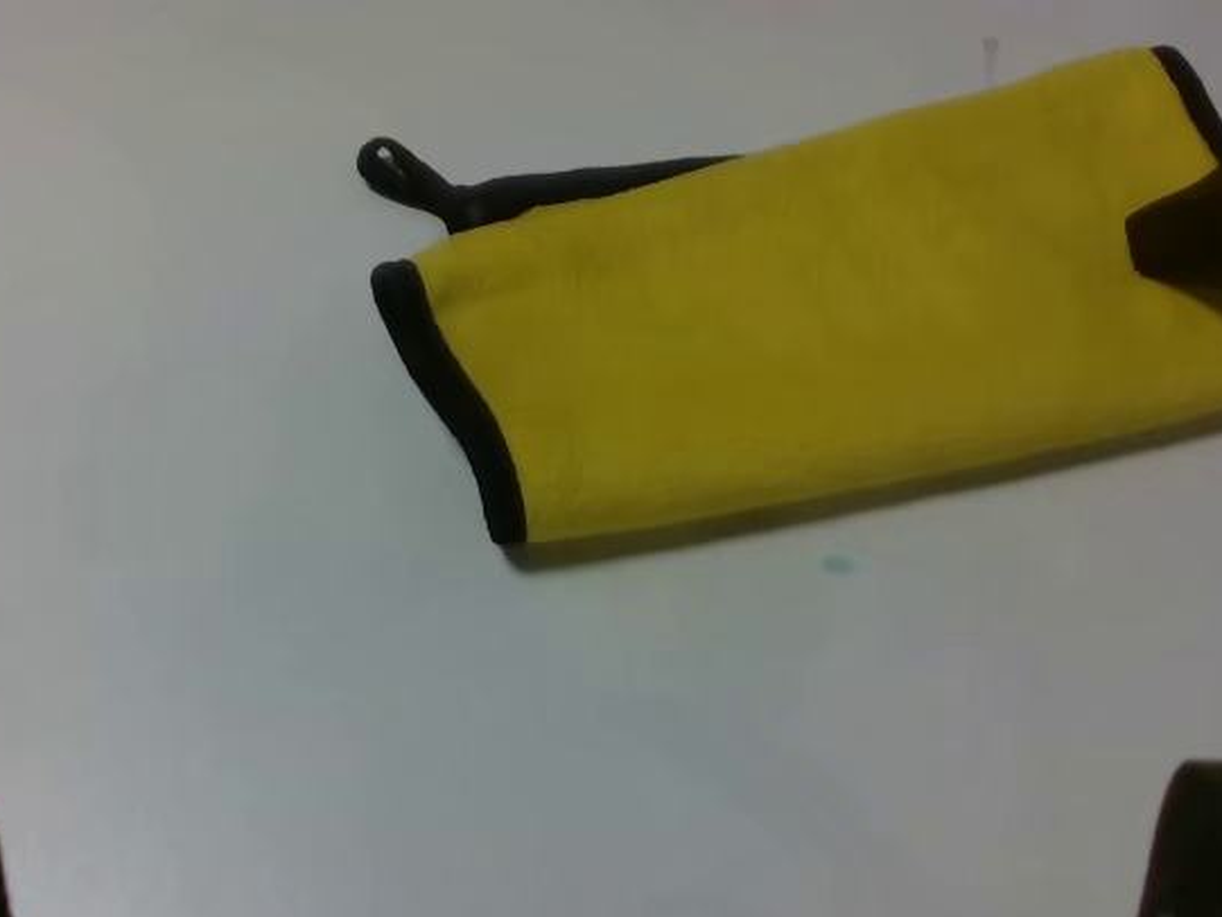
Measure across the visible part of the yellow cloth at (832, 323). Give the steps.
Real size ~ 19.1 cm
Edges: (495, 415), (1125, 244)
Size in the image = sqrt((1125 - 495)**2 + (415 - 244)**2) = 653 px
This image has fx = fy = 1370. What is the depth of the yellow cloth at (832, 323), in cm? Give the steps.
Distance = focal length * real size / size in the image = 1370 * 19.1 / 653 = 40.1 cm
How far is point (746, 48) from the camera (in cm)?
50.7
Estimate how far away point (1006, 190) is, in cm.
41.4
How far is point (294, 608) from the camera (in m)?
0.386
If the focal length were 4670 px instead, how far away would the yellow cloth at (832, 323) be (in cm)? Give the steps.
Distance = focal length * real size / size in the image = 4670 * 19.1 / 653 = 136.6 cm
